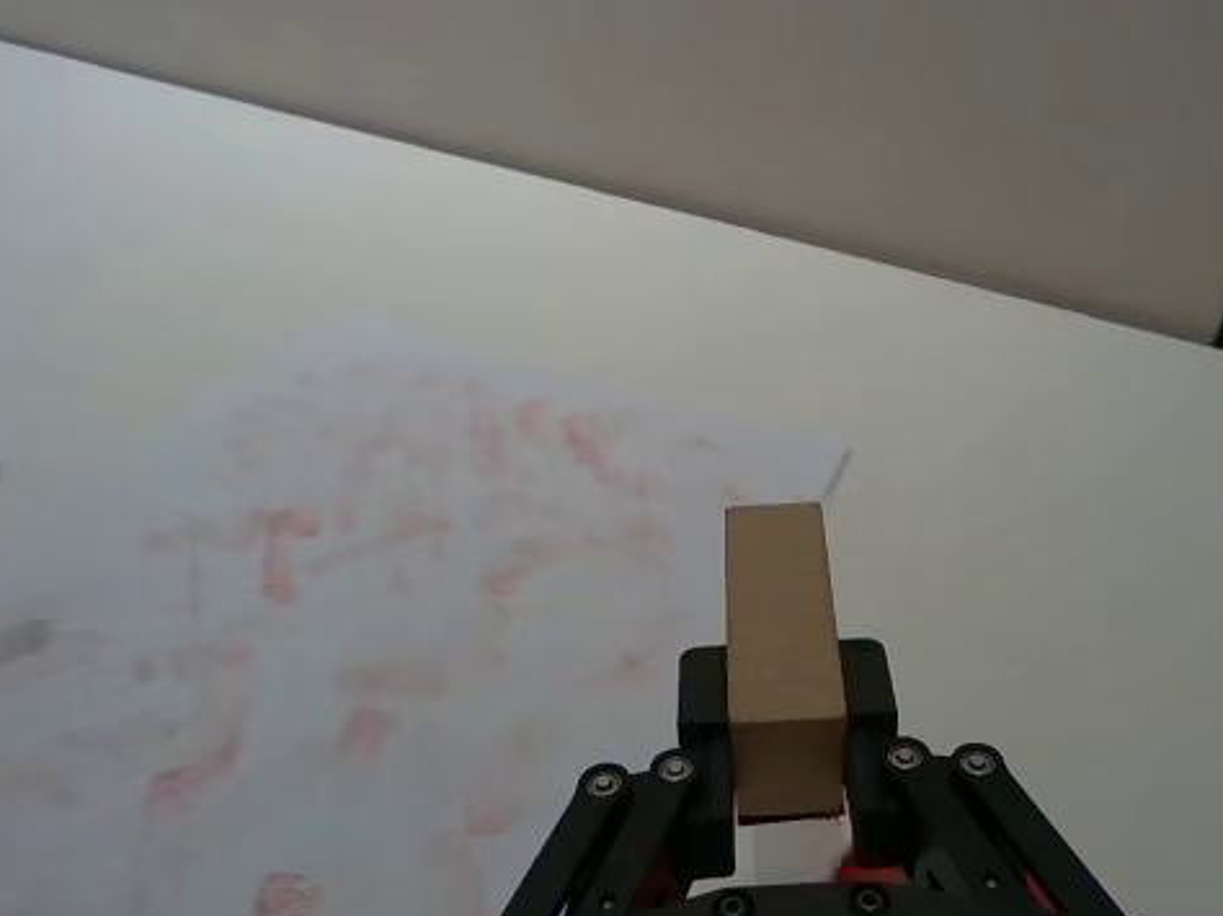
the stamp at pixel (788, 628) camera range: 6 in
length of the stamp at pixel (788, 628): 2 in
